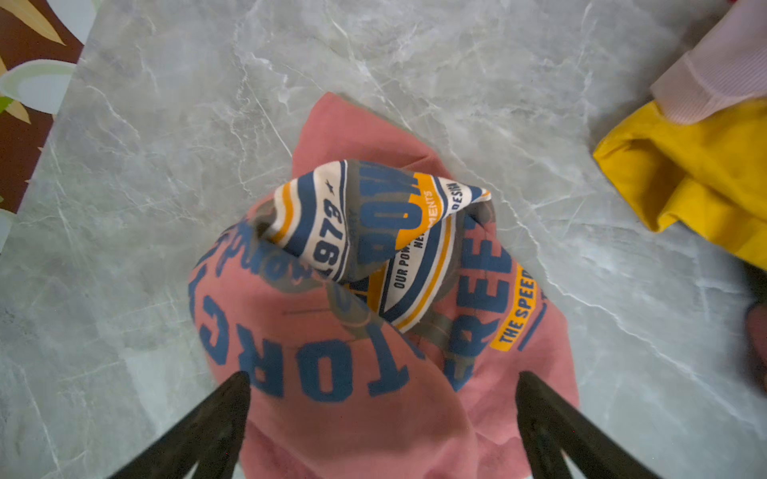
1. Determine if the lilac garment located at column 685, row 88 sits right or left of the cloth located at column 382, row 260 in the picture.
right
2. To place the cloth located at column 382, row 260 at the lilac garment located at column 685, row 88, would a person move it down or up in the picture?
up
